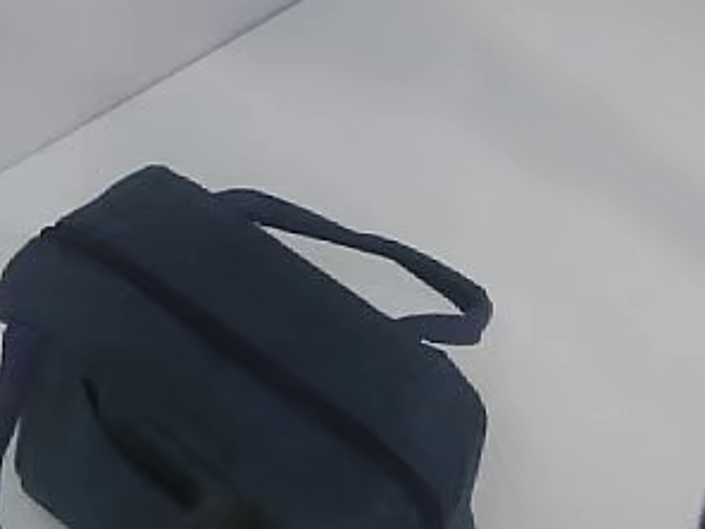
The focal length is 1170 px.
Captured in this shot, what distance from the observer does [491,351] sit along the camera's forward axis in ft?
2.255

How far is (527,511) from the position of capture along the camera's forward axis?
2.058 feet

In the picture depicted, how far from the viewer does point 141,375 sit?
472 mm

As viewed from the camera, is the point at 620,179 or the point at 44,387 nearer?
the point at 44,387

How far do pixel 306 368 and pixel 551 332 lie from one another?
263 millimetres

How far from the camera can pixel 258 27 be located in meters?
0.842

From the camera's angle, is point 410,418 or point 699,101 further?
point 699,101

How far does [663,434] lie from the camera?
0.657 m

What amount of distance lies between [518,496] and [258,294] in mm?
222

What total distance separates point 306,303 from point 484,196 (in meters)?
0.294

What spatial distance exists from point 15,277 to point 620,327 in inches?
14.39

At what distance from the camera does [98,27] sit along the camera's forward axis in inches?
28.62

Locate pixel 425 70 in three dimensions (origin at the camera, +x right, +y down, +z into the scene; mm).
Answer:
(51, -137, 827)

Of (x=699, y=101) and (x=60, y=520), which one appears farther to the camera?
(x=699, y=101)

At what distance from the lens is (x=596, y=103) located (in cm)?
81.3

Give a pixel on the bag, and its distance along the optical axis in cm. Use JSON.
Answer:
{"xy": [229, 432], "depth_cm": 46.3}

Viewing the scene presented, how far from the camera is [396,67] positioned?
82.6 centimetres

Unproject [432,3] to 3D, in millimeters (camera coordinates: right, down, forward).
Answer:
(59, -194, 868)
